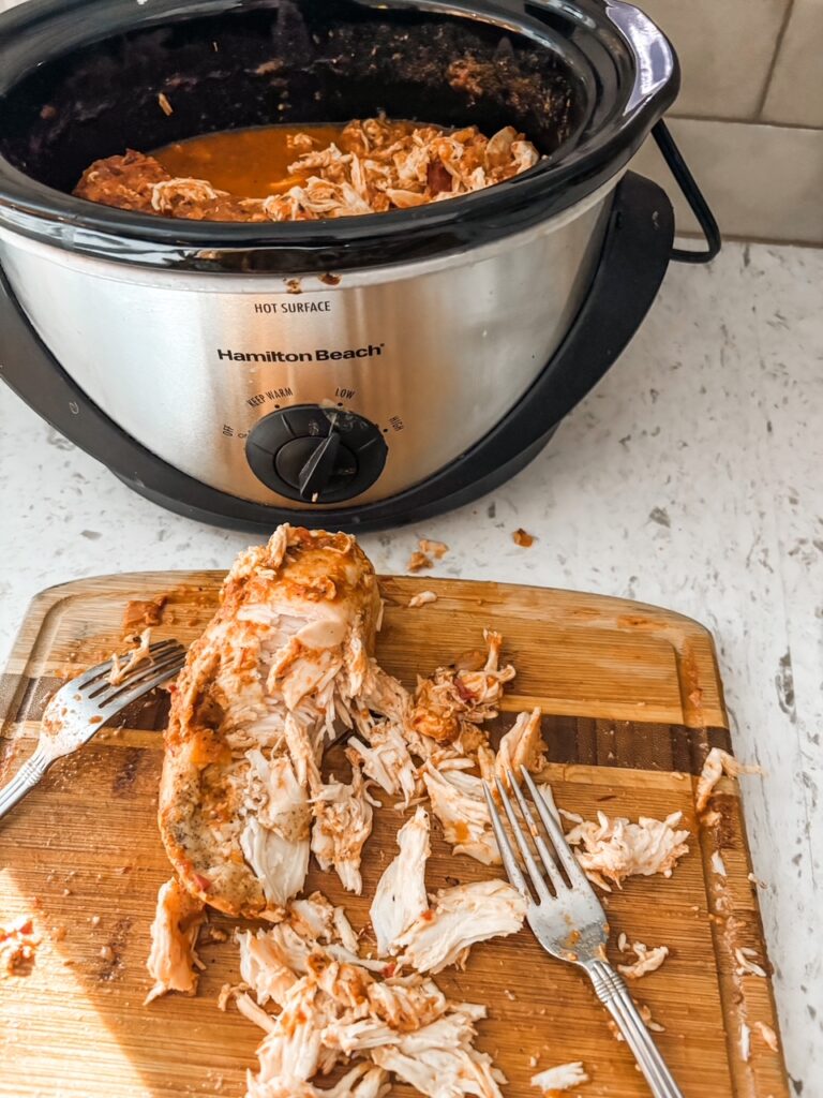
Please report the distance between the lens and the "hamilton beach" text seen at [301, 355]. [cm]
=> 57.6 cm
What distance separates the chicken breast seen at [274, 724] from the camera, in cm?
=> 59.1 cm
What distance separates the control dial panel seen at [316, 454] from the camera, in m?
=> 0.606 m
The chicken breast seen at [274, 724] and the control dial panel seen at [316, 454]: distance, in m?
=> 0.104 m
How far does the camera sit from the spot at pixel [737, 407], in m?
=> 0.752 m
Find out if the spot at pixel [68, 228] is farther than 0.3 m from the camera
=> yes
